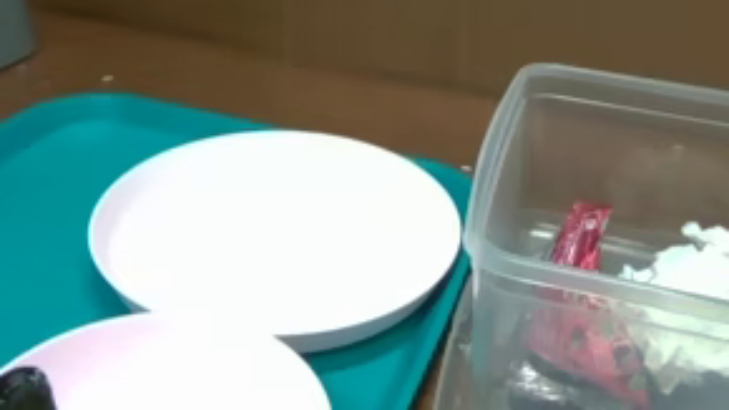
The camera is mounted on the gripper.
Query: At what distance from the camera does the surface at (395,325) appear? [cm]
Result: 39.0 cm
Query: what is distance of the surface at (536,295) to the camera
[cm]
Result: 27.0 cm
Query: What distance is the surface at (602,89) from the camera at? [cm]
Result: 40.4 cm
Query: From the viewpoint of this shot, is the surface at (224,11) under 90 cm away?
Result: yes
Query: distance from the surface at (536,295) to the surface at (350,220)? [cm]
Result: 19.7 cm
